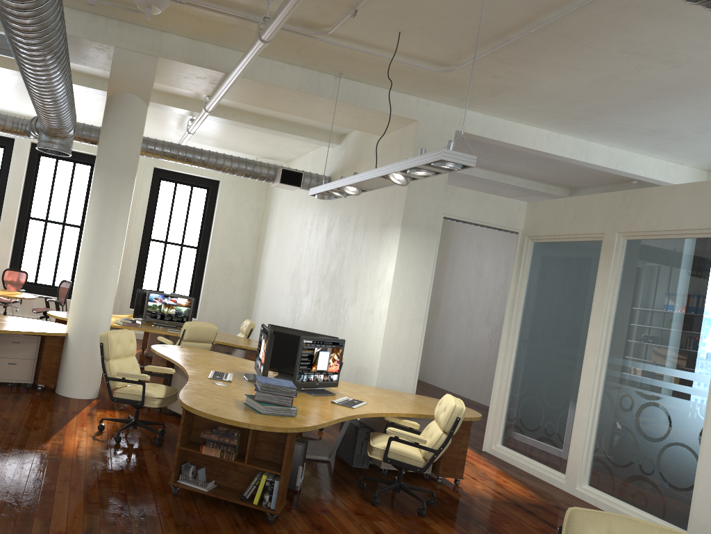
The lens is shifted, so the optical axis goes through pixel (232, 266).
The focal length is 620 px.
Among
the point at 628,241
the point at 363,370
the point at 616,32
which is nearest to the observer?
the point at 616,32

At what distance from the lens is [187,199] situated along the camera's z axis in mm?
22401

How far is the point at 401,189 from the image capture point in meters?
8.11

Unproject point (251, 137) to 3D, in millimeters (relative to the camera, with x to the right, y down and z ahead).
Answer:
(366, -2470, 11745)

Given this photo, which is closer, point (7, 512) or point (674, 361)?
point (7, 512)

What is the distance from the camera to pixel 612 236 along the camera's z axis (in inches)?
271

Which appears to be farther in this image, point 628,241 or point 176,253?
point 176,253

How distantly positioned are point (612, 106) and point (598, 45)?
1736 mm

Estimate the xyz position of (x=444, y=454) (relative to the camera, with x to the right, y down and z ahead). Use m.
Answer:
(2.18, 1.92, 6.31)

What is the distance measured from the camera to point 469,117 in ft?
26.7

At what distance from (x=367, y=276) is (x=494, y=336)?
584cm

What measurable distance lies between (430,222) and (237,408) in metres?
4.46

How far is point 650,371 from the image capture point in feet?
20.4

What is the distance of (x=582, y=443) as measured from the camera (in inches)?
267

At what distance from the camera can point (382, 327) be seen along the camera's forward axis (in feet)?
26.2

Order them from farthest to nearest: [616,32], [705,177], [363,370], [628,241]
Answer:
[705,177], [363,370], [628,241], [616,32]

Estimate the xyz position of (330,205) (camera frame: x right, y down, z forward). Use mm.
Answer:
(1679, -1049, 10510)

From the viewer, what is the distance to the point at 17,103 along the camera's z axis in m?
12.2

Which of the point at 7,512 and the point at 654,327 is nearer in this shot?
the point at 7,512

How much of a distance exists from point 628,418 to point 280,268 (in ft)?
23.7

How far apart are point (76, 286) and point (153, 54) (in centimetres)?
290

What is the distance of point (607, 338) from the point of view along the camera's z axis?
6774mm

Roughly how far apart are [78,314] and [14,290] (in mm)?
6026
